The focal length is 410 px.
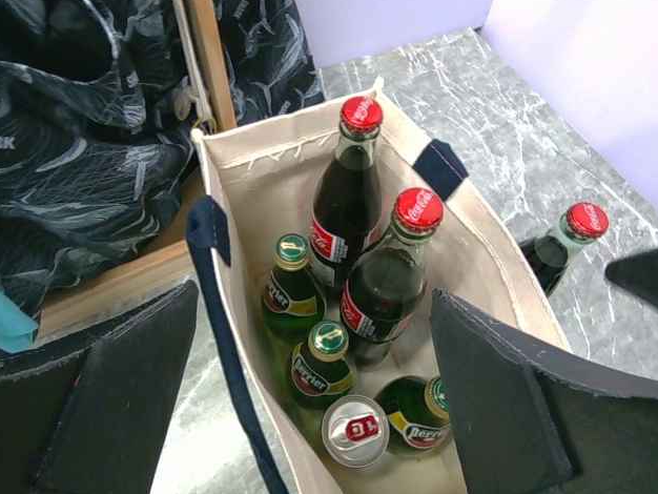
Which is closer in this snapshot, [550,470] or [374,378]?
[550,470]

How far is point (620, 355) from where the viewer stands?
0.491 meters

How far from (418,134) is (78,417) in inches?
10.39

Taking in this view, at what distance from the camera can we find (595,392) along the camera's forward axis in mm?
58

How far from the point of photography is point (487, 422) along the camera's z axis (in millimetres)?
95

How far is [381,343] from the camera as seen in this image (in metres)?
0.362

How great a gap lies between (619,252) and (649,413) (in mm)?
630

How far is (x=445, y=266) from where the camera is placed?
0.332 m

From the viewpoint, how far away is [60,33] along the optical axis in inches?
9.06

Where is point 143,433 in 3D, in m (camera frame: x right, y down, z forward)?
(-0.049, 0.049, 0.107)

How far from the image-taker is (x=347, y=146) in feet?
0.925

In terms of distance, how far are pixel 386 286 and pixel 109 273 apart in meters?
0.321

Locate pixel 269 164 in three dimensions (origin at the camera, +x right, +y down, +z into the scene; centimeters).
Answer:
(-4.5, -6.3, 31.5)

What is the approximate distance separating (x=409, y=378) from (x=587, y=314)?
30.1 cm

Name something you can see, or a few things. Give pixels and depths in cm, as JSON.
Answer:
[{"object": "canvas bag", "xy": [261, 162], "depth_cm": 31.1}, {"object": "silver can", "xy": [354, 430], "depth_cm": 31.1}]

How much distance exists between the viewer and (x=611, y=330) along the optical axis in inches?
19.91

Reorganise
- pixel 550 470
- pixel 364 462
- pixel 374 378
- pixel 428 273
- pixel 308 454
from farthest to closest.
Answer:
pixel 374 378, pixel 428 273, pixel 364 462, pixel 308 454, pixel 550 470

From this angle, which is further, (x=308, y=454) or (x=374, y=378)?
(x=374, y=378)
